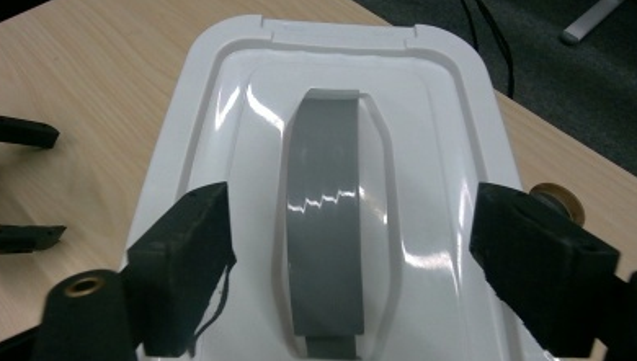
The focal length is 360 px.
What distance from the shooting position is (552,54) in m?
1.315

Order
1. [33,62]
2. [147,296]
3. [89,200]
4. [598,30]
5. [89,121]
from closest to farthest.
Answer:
[147,296]
[89,200]
[89,121]
[33,62]
[598,30]

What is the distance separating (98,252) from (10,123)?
4.97 inches

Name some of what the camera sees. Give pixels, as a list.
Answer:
- white lid (221,98)
- grey handle (327,221)

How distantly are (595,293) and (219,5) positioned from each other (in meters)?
0.450

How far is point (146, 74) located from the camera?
359mm

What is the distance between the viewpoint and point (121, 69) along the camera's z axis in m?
0.361

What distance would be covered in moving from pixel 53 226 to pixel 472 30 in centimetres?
148.2

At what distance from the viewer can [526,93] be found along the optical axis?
121.9cm

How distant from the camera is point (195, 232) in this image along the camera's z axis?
7.5 cm

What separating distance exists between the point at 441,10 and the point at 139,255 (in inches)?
63.11

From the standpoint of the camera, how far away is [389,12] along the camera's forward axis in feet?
4.549

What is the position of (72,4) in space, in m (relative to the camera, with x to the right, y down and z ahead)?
(-0.281, -0.202, 0.404)

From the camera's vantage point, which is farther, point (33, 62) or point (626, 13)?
point (626, 13)

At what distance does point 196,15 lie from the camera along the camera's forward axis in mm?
405

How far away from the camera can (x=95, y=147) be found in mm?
316

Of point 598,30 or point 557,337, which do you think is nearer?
point 557,337

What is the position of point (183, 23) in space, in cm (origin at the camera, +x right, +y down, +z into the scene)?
(-15.1, -17.6, 39.7)
